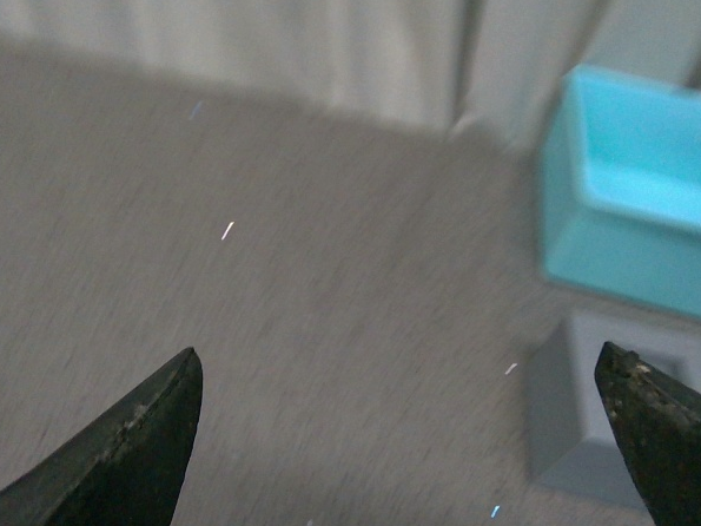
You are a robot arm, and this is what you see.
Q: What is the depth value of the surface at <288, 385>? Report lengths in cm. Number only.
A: 34.7
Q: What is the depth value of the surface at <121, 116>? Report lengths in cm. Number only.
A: 58.4
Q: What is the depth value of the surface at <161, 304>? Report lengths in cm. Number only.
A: 38.9
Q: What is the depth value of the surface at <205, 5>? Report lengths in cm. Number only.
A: 54.9
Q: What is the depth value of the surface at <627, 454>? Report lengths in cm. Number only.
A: 9.0
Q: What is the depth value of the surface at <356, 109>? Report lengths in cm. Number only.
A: 59.6
